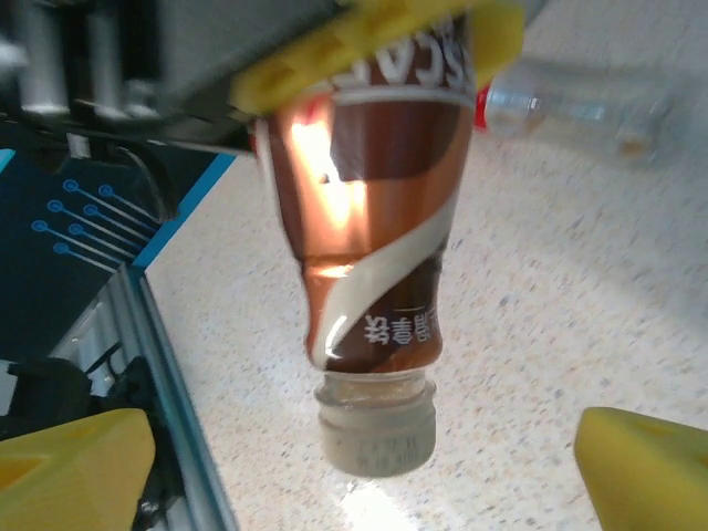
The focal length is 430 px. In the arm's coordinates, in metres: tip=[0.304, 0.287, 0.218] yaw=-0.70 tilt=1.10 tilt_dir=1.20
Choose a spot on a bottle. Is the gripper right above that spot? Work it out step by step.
Bottle: pixel (362, 157)
Spot straight below the gripper: (396, 441)
Error right in the image ≈ 0.018 m, after correcting for the viewing angle (in raw pixels, the point is left of the landing spot)
Error up in the image ≈ 0.049 m
Image right, in the arm's axes = (cos(yaw), sin(yaw)) = (cos(-0.70), sin(-0.70)) = (0.765, -0.644)
Image up, in the arm's axes = (-sin(yaw), cos(yaw)) = (0.644, 0.765)
Move = error right × image right + error up × image up = 0.018 × (0.765, -0.644) + 0.049 × (0.644, 0.765) = (0.045, 0.026) m
Target = tip + move = (0.304, 0.287) + (0.045, 0.026) = (0.349, 0.313) m
Length of the move = √(0.045² + 0.026²) = 0.052 m
Lined up (within 0.02 m)? 0.052 ≥ 0.02, so no
